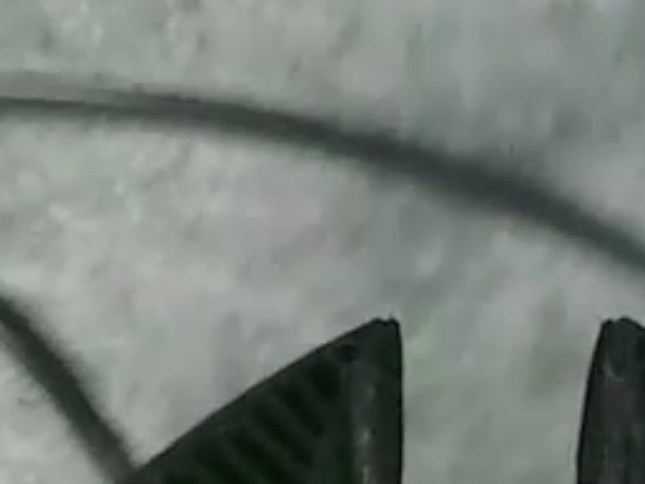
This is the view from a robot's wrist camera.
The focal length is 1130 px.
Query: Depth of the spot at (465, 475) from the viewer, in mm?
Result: 171
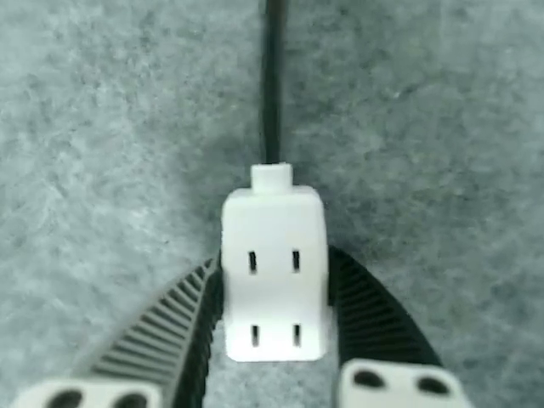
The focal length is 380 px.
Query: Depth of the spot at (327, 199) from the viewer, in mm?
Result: 120
